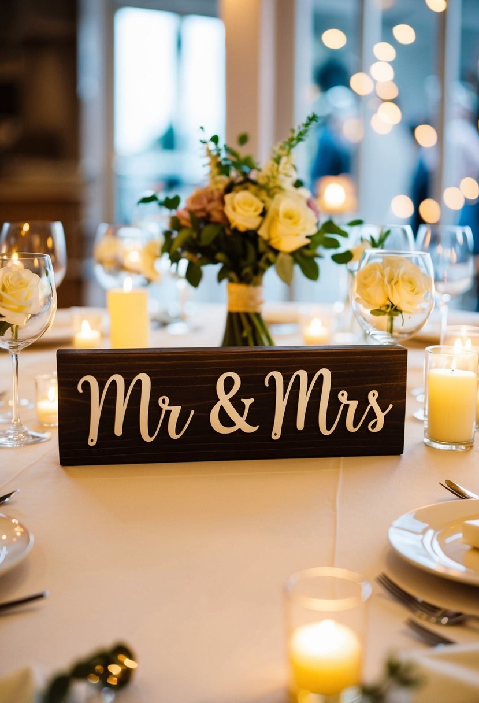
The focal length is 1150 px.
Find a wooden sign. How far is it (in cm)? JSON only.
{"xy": [231, 402], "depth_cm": 117.8}
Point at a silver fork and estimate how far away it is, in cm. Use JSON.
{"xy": [427, 634], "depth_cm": 88.5}
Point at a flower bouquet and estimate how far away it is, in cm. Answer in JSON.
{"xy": [248, 230], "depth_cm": 144.2}
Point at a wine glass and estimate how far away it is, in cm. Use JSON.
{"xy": [449, 262], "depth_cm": 160.6}
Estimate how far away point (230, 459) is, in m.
1.196
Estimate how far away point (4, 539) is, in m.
0.970
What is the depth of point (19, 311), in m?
1.198
